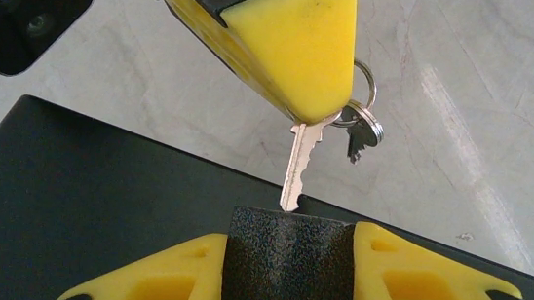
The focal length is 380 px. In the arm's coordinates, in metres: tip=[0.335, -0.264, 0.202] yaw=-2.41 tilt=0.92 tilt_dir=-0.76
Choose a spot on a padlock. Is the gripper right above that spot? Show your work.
Padlock: pixel (287, 267)
Spot straight below the gripper: (287, 252)
Gap right in the picture ~ 0.001 m
Gap up in the picture ~ -0.005 m
Picture right, in the arm's axes = (cos(yaw), sin(yaw)) = (cos(-2.41), sin(-2.41)) = (-0.744, -0.668)
Picture up, in the arm's axes = (-sin(yaw), cos(yaw)) = (0.668, -0.744)
Move = gap right * picture right + gap up * picture up = 0.001 * (-0.744, -0.668) + (-0.005) * (0.668, -0.744) = (-0.004, 0.003) m
New position = tip + move = (0.335, -0.264) + (-0.004, 0.003) = (0.331, -0.261) m
Length of the move = sqrt((-0.004)**2 + 0.003**2) = 0.005 m
Lined up (within 0.02 m)? 0.005 < 0.02, so yes
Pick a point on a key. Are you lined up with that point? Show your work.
Key: pixel (298, 163)
Spot straight below the gripper: (287, 252)
Gap right in the picture ~ 0.004 m
Gap up in the picture ~ 0.021 m
Picture right, in the arm's axes = (cos(yaw), sin(yaw)) = (cos(-2.41), sin(-2.41)) = (-0.744, -0.668)
Picture up, in the arm's axes = (-sin(yaw), cos(yaw)) = (0.668, -0.744)
Move = gap right * picture right + gap up * picture up = 0.004 * (-0.744, -0.668) + 0.021 * (0.668, -0.744) = (0.011, -0.018) m
New position = tip + move = (0.335, -0.264) + (0.011, -0.018) = (0.346, -0.282) m
Length of the move = sqrt(0.011**2 + (-0.018)**2) = 0.021 m
Lined up (within 0.02 m)? 0.021 >= 0.02, so no
